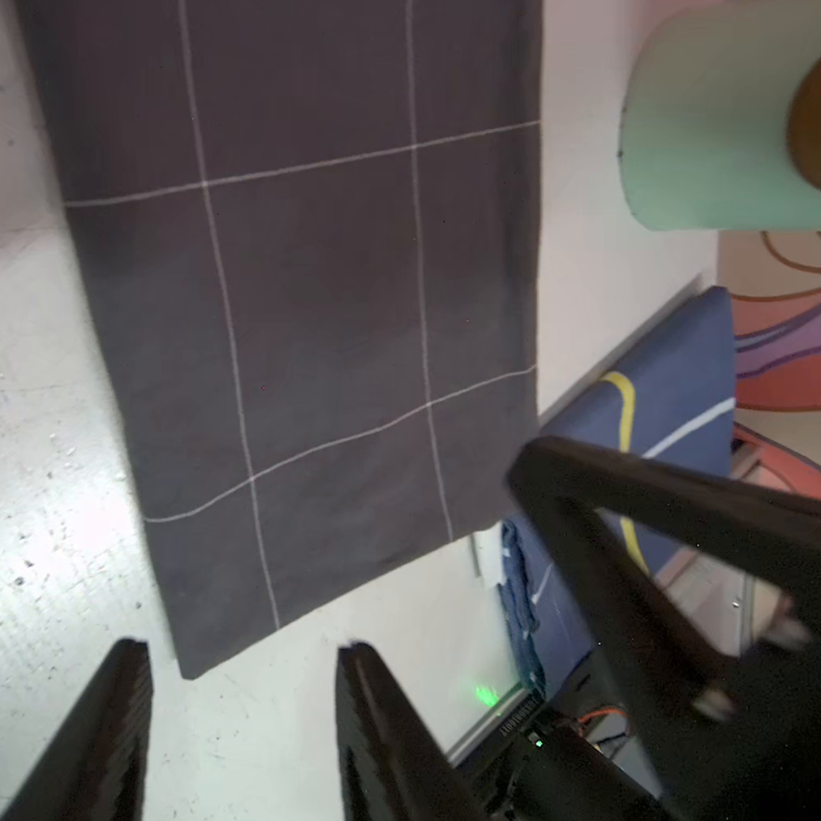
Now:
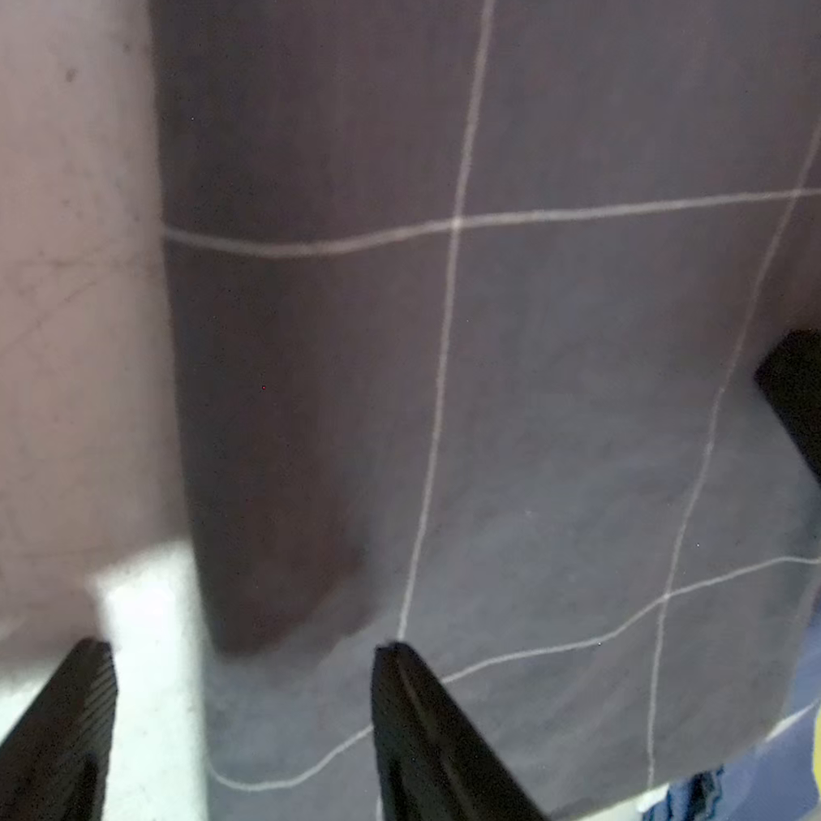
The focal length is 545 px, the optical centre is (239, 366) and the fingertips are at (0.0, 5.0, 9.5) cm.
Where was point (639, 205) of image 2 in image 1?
[309, 164]
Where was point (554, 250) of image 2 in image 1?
[259, 192]
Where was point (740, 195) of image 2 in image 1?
[375, 152]
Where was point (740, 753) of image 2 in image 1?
[514, 511]
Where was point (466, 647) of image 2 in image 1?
[291, 440]
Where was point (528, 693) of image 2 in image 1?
[344, 469]
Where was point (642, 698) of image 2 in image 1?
[430, 476]
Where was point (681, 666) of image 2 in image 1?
[452, 451]
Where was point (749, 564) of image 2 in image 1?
[484, 379]
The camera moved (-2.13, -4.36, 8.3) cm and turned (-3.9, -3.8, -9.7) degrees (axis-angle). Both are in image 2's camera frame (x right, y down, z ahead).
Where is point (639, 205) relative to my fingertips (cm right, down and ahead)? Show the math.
In image 1: (309, 164)
Lens distortion: small
Without the rotation = (309, 164) rotated by (3.9, 3.8, 9.7) degrees = (386, 136)
Shift in x = 386 - 639 = -253 px
Pixels from centre = 386 - 239 = 147 px
Depth = (focal length * move right - pixels from centre * move ahead) / shift = (545 * (-2.13) - 147 * 8.3) / (-253) = (-1160.85 - 1220.1) / (-253) = -2380.95 / (-253) = 9.4 cm
Right of the camera: about 6.9 cm
Down from the camera: about -2.6 cm
Offset = (right, down, depth) - fingertips = (6.9, -2.6, 9.4) - (0.0, 5.0, 9.5) = (6.9, -7.6, -0.1) cm
If I closed now, would that point be between the fingertips? no
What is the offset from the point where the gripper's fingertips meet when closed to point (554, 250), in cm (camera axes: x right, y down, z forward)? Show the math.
In image 1: (259, 192)
Lens distortion: small
Without the rotation = (259, 192) rotated by (3.9, 3.8, 9.7) degrees = (329, 158)
Shift in x = 329 - 554 = -225 px
Pixels from centre = 329 - 239 = 90 px
Depth = (focal length * move right - pixels from centre * move ahead) / shift = (545 * (-2.13) - 90 * 8.3) / (-225) = (-1160.85 - 747) / (-225) = -1907.85 / (-225) = 8.5 cm
Right of the camera = (x - centre x) * depth / focal length = (554 - 239) * 8.5 / 545 = 4.9 cm
Down from the camera = (y - centre y) * depth / focal length = (250 - 366) * 8.5 / 545 = -1.8 cm
Offset = (right, down, depth) - fingertips = (4.9, -1.8, 8.5) - (0.0, 5.0, 9.5) = (4.9, -6.8, -1.0) cm
If I closed now, would that point be between the fingertips? no
